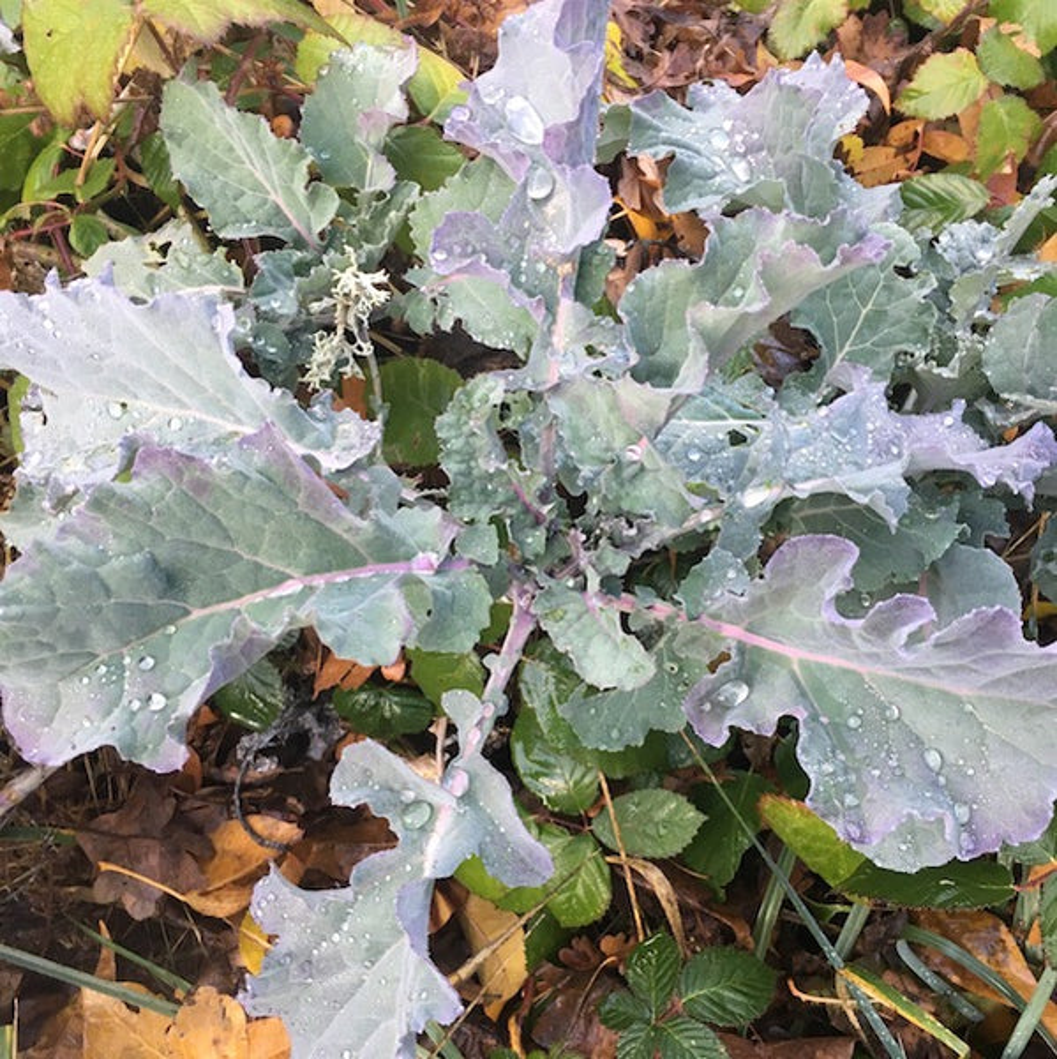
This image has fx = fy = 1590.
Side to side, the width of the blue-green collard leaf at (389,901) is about seven centimetres.
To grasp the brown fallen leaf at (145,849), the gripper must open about six centimetres.
